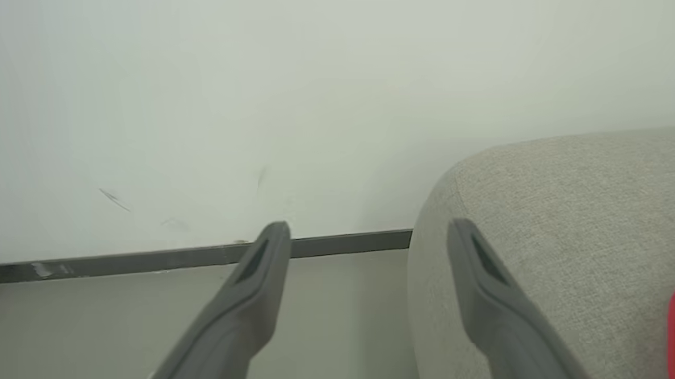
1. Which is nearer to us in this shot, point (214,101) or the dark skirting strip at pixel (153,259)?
point (214,101)
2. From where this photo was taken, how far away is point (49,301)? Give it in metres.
0.724
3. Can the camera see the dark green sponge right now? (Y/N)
N.
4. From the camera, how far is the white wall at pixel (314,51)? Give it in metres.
0.562
